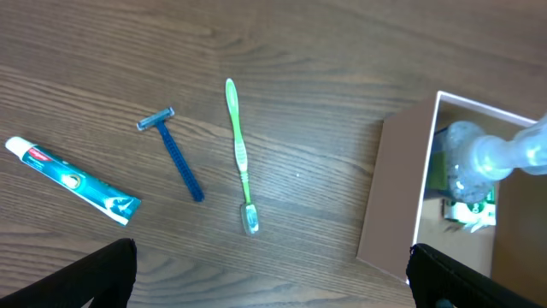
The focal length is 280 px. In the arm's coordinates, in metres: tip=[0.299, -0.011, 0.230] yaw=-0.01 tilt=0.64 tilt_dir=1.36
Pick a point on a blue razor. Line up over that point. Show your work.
Blue razor: at (177, 156)
Spot straight below the gripper: (243, 217)
Offset right in the image: about -0.078 m
Offset up in the image: about 0.066 m
Image right, in the arm's axes = (cos(yaw), sin(yaw)) = (cos(-0.01), sin(-0.01)) = (1.000, -0.010)
Image up, in the arm's axes = (-sin(yaw), cos(yaw)) = (0.010, 1.000)
Move = offset right * image right + offset up * image up = -0.078 * (1.000, -0.010) + 0.066 * (0.010, 1.000) = (-0.077, 0.067) m
New position = tip + move = (0.299, -0.011) + (-0.077, 0.067) = (0.222, 0.056) m
Length of the move = sqrt((-0.077)^2 + 0.067^2) = 0.102 m
Lined up before the move (within 0.02 m)? 0.102 >= 0.02, so no
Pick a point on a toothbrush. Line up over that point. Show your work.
Toothbrush: at (240, 154)
Spot straight below the gripper: (243, 217)
Offset right in the image: about -0.006 m
Offset up in the image: about 0.071 m
Image right, in the arm's axes = (cos(yaw), sin(yaw)) = (cos(-0.01), sin(-0.01)) = (1.000, -0.010)
Image up, in the arm's axes = (-sin(yaw), cos(yaw)) = (0.010, 1.000)
Move = offset right * image right + offset up * image up = -0.006 * (1.000, -0.010) + 0.071 * (0.010, 1.000) = (-0.005, 0.071) m
New position = tip + move = (0.299, -0.011) + (-0.005, 0.071) = (0.294, 0.060) m
Length of the move = sqrt((-0.005)^2 + 0.071^2) = 0.071 m
Lined up before the move (within 0.02 m)? 0.071 >= 0.02, so no
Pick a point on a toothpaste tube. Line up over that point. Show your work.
Toothpaste tube: at (73, 181)
Spot straight below the gripper: (243, 217)
Offset right in the image: about -0.180 m
Offset up in the image: about 0.034 m
Image right, in the arm's axes = (cos(yaw), sin(yaw)) = (cos(-0.01), sin(-0.01)) = (1.000, -0.010)
Image up, in the arm's axes = (-sin(yaw), cos(yaw)) = (0.010, 1.000)
Move = offset right * image right + offset up * image up = -0.180 * (1.000, -0.010) + 0.034 * (0.010, 1.000) = (-0.180, 0.036) m
New position = tip + move = (0.299, -0.011) + (-0.180, 0.036) = (0.119, 0.025) m
Length of the move = sqrt((-0.180)^2 + 0.036^2) = 0.184 m
Lined up before the move (within 0.02 m)? 0.184 >= 0.02, so no
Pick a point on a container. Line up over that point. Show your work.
Container: at (397, 197)
Spot straight below the gripper: (243, 217)
Offset right in the image: about 0.157 m
Offset up in the image: about 0.023 m
Image right, in the arm's axes = (cos(yaw), sin(yaw)) = (cos(-0.01), sin(-0.01)) = (1.000, -0.010)
Image up, in the arm's axes = (-sin(yaw), cos(yaw)) = (0.010, 1.000)
Move = offset right * image right + offset up * image up = 0.157 * (1.000, -0.010) + 0.023 * (0.010, 1.000) = (0.157, 0.021) m
New position = tip + move = (0.299, -0.011) + (0.157, 0.021) = (0.456, 0.010) m
Length of the move = sqrt(0.157^2 + 0.021^2) = 0.158 m
Lined up before the move (within 0.02 m)? 0.158 >= 0.02, so no
